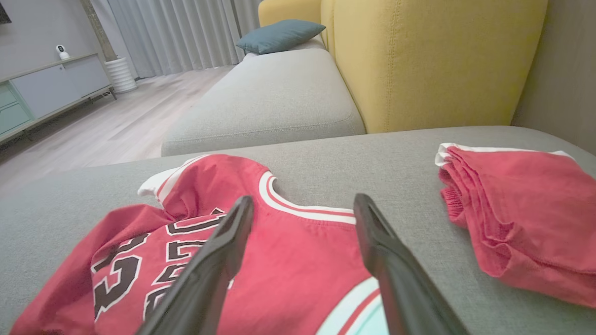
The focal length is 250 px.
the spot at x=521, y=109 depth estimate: 525 mm
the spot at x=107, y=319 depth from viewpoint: 175 mm
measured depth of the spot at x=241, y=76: 1054 mm
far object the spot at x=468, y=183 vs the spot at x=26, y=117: the spot at x=26, y=117
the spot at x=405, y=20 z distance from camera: 459 mm
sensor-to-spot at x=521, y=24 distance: 440 mm
